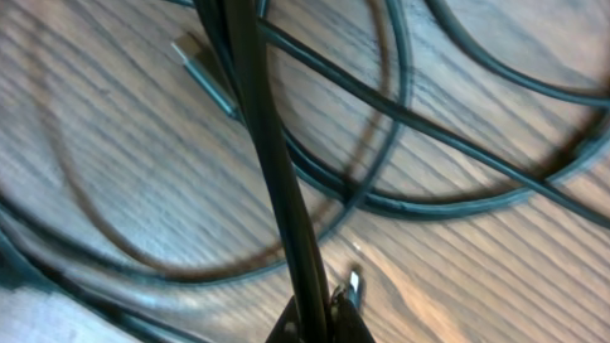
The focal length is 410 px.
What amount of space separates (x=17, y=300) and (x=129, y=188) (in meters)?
0.070

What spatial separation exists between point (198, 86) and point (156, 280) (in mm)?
82

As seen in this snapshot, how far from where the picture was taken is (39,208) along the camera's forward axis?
6.10 inches

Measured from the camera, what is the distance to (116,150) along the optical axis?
0.149 m

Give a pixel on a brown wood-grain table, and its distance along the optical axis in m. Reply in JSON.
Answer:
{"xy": [492, 298], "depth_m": 0.186}

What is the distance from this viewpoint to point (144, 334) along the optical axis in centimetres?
18.0

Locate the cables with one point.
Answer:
(477,201)

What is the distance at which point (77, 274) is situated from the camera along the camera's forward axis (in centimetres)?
16.6

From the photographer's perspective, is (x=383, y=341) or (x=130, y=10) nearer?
(x=130, y=10)

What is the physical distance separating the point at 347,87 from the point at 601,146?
0.359ft

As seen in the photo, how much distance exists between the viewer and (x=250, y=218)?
0.531ft

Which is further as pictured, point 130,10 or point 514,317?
point 514,317

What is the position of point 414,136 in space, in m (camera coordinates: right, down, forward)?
(0.041, -0.013, 0.153)

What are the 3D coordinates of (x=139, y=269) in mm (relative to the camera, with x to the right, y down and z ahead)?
(-66, 39, 167)

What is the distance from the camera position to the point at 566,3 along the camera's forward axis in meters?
0.138

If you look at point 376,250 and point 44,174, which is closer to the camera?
point 44,174

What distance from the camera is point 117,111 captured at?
0.470 ft

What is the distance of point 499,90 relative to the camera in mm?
149

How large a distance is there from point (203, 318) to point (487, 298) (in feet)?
0.423
